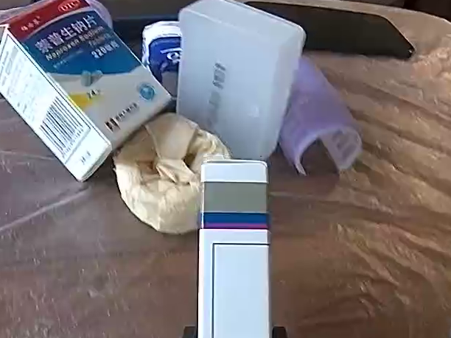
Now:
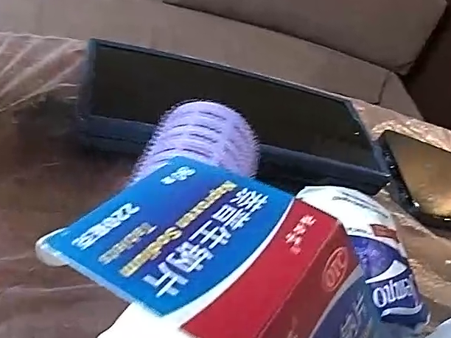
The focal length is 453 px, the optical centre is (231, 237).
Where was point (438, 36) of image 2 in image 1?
out of view
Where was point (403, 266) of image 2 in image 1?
hidden
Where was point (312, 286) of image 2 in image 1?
[51, 8]
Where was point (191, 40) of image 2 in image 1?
hidden
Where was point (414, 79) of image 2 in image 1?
hidden
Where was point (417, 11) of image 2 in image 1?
out of view
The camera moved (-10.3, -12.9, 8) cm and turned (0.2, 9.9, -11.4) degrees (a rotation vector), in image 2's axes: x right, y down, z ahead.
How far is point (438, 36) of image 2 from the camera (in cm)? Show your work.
Same point in image 1: out of view, so can't triangulate
Estimated depth ≈ 136.8 cm
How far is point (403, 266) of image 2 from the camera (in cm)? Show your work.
Same point in image 1: hidden, so can't triangulate
Estimated depth ≈ 17.1 cm
